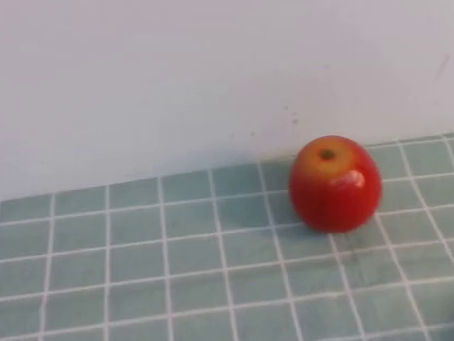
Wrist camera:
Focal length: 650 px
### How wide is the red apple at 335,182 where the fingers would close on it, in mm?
Approximately 82 millimeters.

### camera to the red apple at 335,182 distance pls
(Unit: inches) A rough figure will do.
About 22 inches.

